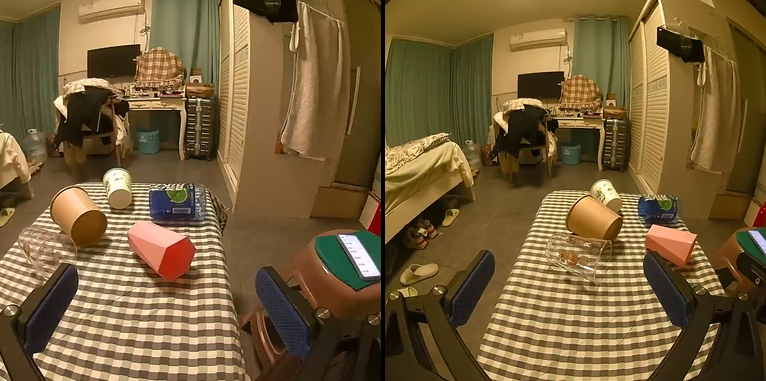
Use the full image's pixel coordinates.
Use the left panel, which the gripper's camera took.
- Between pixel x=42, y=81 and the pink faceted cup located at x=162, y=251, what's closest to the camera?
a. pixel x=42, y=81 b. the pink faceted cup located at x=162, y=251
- b
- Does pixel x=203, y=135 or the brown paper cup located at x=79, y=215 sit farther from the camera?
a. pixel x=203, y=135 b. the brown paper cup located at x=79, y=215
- a
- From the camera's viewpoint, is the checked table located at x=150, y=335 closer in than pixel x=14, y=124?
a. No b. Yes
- b
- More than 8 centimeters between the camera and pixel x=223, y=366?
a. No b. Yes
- b
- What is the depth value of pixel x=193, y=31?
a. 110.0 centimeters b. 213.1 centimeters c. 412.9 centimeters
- b
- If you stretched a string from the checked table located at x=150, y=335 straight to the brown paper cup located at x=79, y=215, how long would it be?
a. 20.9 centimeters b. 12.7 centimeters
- a
